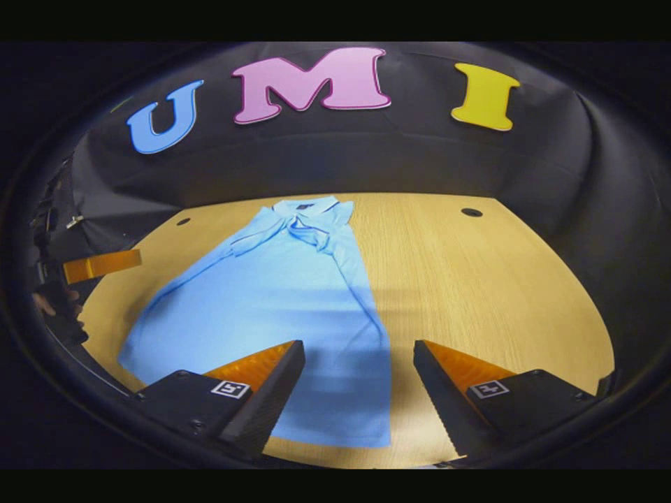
1. the shirt at (274, 293) further than 60 centimetres from cam
(Y/N)
If it isn't there, say "not visible".
N
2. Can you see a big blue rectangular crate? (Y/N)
N
3. Depth to the spot at (243, 152), please. Measure in centimeters. Just the number.
49.6
4. What's the z-distance of the spot at (411, 406) from the camera, in centimeters? Just the number.
14.5
